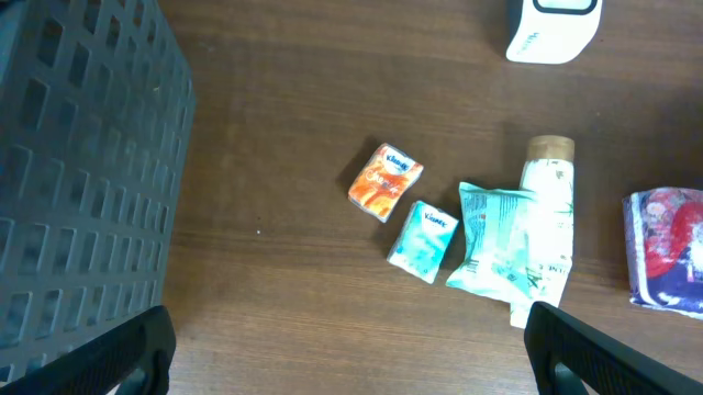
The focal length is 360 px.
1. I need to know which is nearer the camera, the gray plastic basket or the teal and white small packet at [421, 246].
The gray plastic basket.
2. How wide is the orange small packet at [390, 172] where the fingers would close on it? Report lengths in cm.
5.0 cm.
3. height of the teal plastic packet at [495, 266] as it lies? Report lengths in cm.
4.6 cm.
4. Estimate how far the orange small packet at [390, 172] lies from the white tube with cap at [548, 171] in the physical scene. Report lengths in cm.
17.0 cm.
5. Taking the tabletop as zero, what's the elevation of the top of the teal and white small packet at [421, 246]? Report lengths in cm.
3.1 cm.
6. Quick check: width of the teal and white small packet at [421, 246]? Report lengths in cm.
4.9 cm.
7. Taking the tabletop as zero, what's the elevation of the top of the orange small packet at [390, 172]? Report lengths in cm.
2.8 cm.
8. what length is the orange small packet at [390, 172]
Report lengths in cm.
7.7 cm.
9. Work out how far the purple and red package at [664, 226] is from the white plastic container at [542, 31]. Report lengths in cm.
24.7 cm.
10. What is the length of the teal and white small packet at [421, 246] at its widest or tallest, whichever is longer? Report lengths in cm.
7.3 cm.
